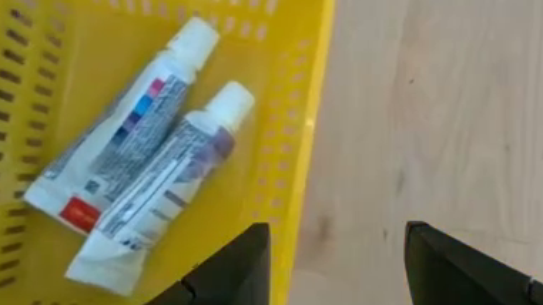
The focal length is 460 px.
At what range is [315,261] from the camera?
0.218 metres

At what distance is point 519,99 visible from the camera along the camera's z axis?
240 millimetres

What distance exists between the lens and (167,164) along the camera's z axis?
0.186 metres

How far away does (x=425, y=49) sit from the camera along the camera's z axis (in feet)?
0.765

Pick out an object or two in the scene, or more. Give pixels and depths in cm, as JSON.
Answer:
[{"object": "yellow basket", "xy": [311, 117], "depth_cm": 16.2}]

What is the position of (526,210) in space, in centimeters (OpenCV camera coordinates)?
(13.5, 3.1, 23.7)

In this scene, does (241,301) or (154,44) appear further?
(154,44)

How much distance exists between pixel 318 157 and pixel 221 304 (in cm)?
16.0

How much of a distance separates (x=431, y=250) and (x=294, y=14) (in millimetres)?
121

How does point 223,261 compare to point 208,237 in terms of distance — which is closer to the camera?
point 223,261

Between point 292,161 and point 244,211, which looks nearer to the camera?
point 292,161

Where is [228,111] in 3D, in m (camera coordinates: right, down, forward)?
(-0.018, -0.017, 0.196)

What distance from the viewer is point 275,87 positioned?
204mm

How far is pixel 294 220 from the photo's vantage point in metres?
0.160

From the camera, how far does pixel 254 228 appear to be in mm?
101

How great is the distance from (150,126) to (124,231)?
0.140ft

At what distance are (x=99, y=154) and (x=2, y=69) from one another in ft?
0.152

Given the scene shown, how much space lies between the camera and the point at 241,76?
0.215 meters
